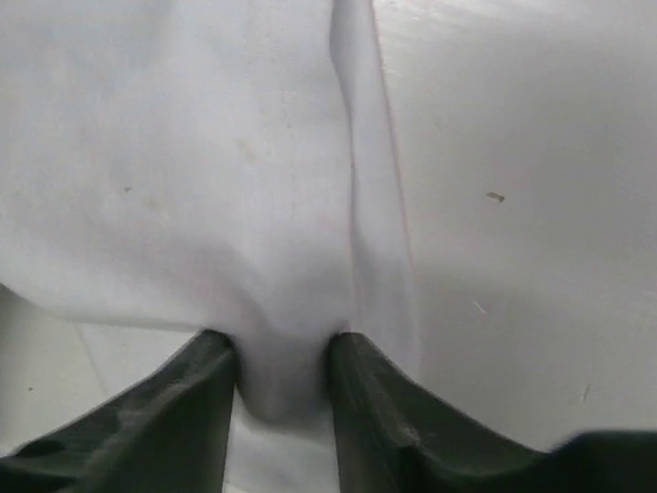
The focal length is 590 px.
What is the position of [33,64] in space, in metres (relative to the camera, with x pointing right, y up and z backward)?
(-0.067, 0.041, -0.131)

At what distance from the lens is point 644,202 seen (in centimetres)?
13.9

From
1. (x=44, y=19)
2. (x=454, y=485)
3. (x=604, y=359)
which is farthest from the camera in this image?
(x=604, y=359)

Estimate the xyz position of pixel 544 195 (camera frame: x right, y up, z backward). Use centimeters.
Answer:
(5.1, 1.2, -14.3)

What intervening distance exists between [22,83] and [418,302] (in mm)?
110

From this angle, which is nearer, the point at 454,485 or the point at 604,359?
the point at 454,485

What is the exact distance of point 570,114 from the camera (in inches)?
5.36

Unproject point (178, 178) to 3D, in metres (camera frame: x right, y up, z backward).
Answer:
(-0.036, 0.016, -0.139)

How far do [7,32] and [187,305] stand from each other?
0.07m

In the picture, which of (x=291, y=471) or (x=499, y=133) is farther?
(x=291, y=471)

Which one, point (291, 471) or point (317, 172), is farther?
point (291, 471)

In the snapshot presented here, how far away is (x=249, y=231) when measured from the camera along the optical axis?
0.14 metres

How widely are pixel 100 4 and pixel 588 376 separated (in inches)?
5.88

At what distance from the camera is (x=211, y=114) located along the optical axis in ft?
0.46

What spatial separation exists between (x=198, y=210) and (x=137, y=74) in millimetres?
35

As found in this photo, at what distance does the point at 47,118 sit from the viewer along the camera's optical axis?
132mm

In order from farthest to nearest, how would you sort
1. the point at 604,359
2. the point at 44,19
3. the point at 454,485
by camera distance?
the point at 604,359, the point at 44,19, the point at 454,485

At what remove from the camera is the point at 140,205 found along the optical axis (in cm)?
13.6

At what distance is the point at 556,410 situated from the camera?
0.518 feet

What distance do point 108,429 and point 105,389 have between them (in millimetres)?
113

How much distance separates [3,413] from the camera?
20.0 centimetres

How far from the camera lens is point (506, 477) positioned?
4.1cm

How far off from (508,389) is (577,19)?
0.299 ft
